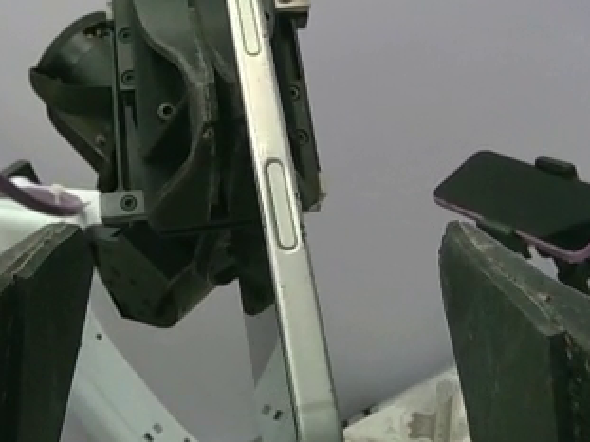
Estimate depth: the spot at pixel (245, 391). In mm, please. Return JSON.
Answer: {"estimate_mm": 919}
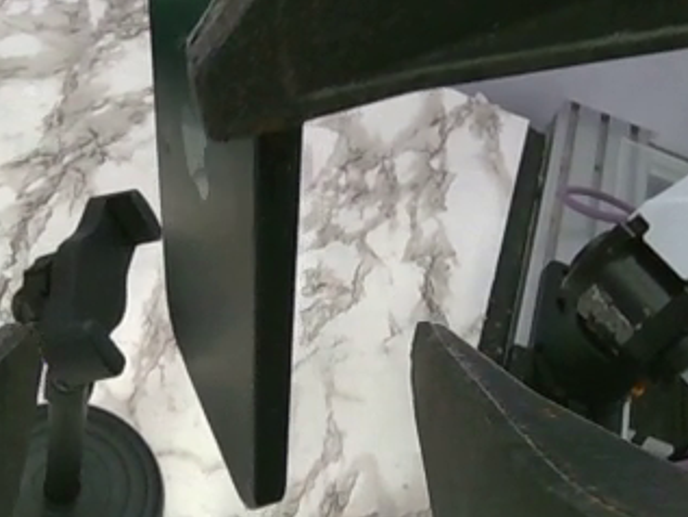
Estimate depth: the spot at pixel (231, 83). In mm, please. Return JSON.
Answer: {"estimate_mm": 107}
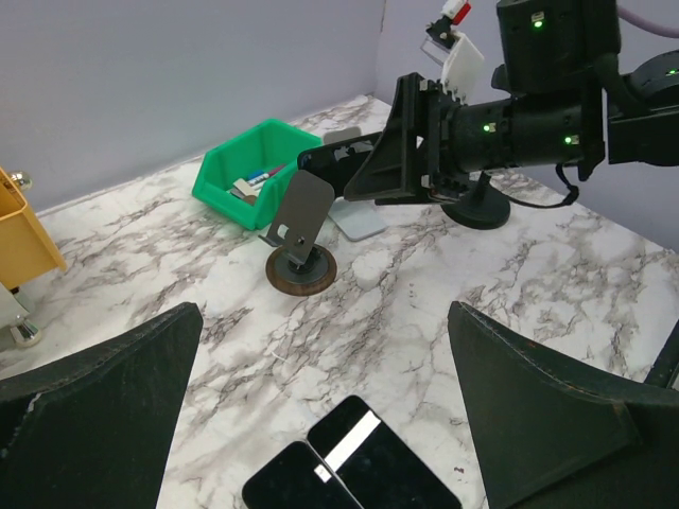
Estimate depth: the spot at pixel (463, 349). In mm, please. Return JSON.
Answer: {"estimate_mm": 131}
